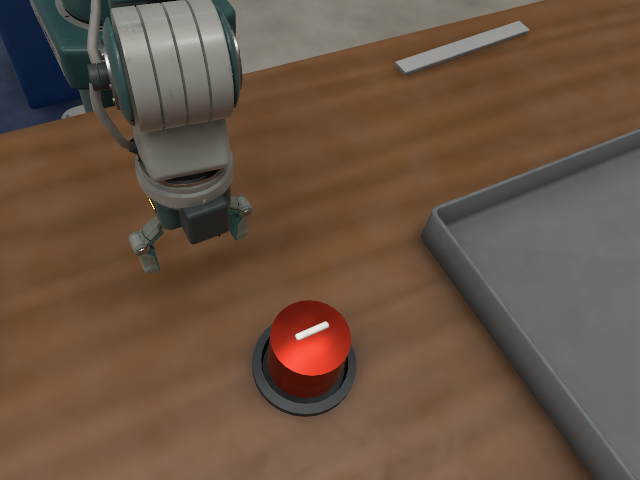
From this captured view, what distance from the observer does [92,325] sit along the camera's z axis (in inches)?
20.51

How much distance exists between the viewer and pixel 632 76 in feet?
2.728

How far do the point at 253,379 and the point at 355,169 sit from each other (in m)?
0.280

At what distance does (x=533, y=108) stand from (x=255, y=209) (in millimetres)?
415

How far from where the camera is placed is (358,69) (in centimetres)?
76.9

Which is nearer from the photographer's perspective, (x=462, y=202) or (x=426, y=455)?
(x=426, y=455)

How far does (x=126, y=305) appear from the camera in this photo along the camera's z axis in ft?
1.758

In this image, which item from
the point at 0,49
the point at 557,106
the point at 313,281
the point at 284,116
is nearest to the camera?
the point at 313,281

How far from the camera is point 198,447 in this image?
0.472 metres

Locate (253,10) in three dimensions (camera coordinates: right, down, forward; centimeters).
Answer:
(-27.4, -94.5, 232.6)

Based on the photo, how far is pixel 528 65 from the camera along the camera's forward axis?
32.18 inches

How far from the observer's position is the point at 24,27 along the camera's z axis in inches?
62.00

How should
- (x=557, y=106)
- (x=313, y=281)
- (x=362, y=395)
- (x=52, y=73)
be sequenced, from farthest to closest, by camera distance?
1. (x=52, y=73)
2. (x=557, y=106)
3. (x=313, y=281)
4. (x=362, y=395)

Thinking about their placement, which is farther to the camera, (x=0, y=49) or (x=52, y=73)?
(x=0, y=49)

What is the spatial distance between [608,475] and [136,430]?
396 millimetres

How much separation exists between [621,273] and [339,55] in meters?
0.451

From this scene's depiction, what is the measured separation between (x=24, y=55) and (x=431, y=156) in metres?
1.438

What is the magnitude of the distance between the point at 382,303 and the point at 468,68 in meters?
0.409

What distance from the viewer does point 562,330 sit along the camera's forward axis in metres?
0.569

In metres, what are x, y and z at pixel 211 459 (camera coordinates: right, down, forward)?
(-0.090, 0.182, 0.468)

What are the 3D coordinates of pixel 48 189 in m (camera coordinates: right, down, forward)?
(-0.288, -0.054, 0.600)

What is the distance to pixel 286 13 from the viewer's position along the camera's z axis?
2341 millimetres

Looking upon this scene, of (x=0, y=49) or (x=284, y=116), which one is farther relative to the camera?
(x=0, y=49)
